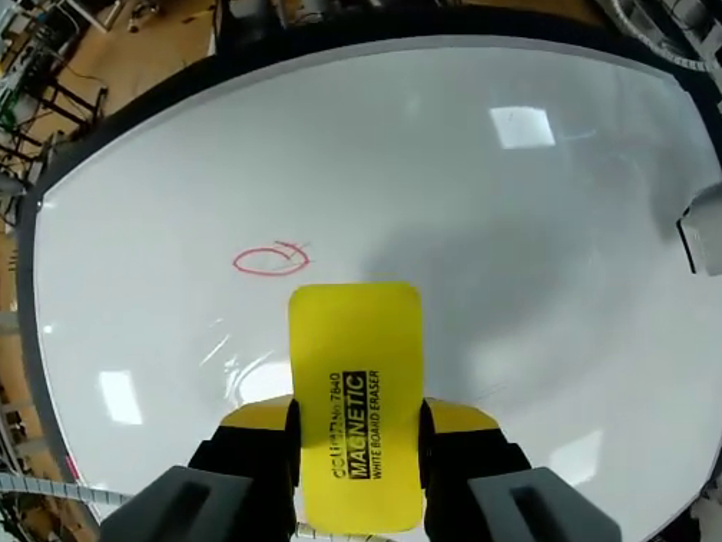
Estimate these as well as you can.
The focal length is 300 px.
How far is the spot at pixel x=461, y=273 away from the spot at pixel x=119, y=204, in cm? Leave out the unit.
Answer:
28.3
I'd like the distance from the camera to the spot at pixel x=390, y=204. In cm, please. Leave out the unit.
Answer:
17.7
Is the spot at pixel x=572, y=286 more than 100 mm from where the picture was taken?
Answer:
yes
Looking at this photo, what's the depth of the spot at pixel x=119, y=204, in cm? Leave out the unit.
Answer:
20.2
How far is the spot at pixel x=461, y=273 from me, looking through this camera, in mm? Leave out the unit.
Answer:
170
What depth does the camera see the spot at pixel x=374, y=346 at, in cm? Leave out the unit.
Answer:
9.7
